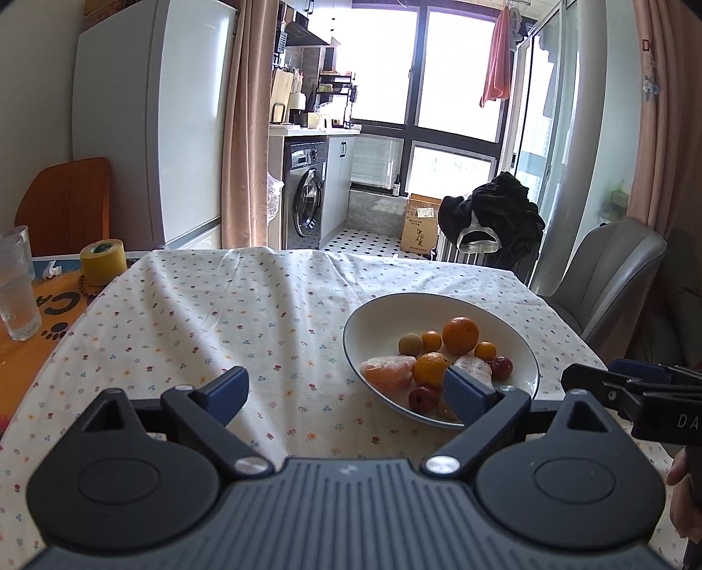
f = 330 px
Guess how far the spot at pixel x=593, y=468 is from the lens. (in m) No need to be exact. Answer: The range from the camera to the spot at pixel x=593, y=468 is 0.05 m.
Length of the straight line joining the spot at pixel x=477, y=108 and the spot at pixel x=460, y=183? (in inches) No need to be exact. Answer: The spot at pixel x=477, y=108 and the spot at pixel x=460, y=183 sit about 27 in from each other.
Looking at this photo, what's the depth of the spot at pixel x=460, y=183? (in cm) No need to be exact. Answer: The spot at pixel x=460, y=183 sits 263 cm from the camera.
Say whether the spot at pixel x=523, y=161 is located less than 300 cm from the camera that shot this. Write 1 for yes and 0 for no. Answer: 1
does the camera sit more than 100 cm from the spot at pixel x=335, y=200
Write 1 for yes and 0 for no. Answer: 1
